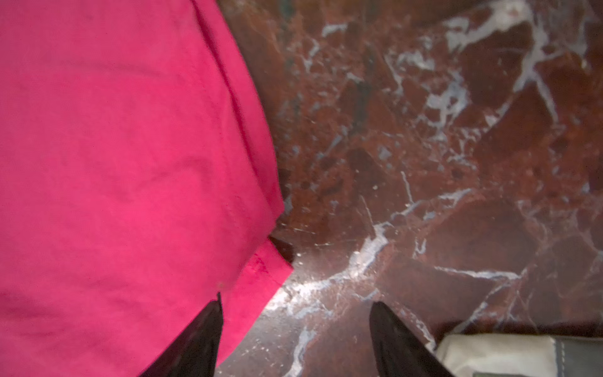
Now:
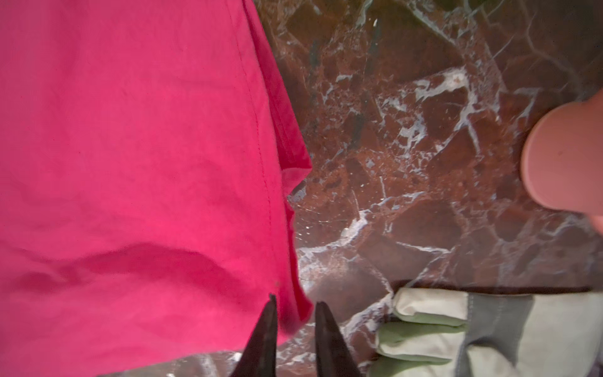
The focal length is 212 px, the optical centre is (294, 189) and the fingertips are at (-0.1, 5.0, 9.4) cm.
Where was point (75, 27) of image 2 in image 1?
out of view
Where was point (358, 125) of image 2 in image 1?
[362, 99]
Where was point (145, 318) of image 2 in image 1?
out of view
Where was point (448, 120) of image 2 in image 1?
[504, 75]
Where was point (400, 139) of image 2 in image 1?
[429, 113]
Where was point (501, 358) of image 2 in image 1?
out of view
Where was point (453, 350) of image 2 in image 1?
out of view
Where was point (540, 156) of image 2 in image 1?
out of view
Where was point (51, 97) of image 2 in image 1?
out of view
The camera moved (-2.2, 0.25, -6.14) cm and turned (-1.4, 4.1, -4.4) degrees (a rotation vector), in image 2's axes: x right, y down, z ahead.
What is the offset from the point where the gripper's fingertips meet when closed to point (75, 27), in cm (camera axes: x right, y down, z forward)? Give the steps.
Same point in image 1: out of view, so can't triangulate
Depth by eye ≈ 15.3 cm
Right of the camera ≈ -15.9 cm
Down from the camera ≈ -11.0 cm
From the fingertips = (right, down, depth) − fingertips = (-15.9, -11.0, 15.3) − (-0.1, 5.0, 9.4) = (-15.8, -16.0, 5.9) cm
Would the fingertips close on that exact spot? no
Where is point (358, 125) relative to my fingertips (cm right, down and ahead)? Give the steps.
Same point in image 1: (362, 99)
Lens distortion: small
Corrected for the turn = (362, 99) rotated by (1.4, -4.1, 4.4) degrees = (353, 100)
Disparity in y = 100 − 125 = -25 px
Pixels from centre = 100 − 189 = -89 px
Depth = (focal length × move down − pixels from centre × move ahead) / disparity = (212 × 0.25 − (-89) × (-6.14)) / (-25) = (53 − 546.46) / (-25) = -493.46 / (-25) = 19.7 cm
Right of the camera ≈ 6.0 cm
Down from the camera ≈ -5.6 cm
From the fingertips = (right, down, depth) − fingertips = (6.0, -5.6, 19.7) − (-0.1, 5.0, 9.4) = (6.1, -10.6, 10.3) cm
Would the fingertips close on that exact spot? no
